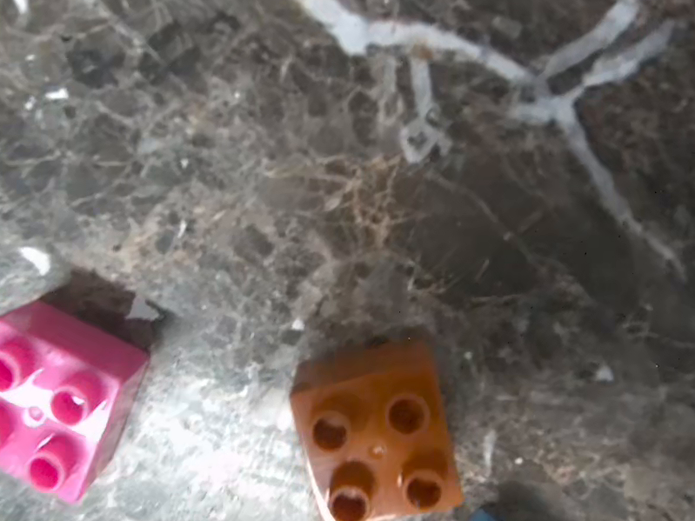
<question>I'd like the distance from the camera to the spot at <87, 329>.</question>
<answer>13.8cm.</answer>
<question>I'd like the distance from the camera to the spot at <59, 323>.</question>
<answer>13.4cm.</answer>
<question>I'd like the distance from the camera to the spot at <195, 100>.</question>
<answer>13.4cm.</answer>
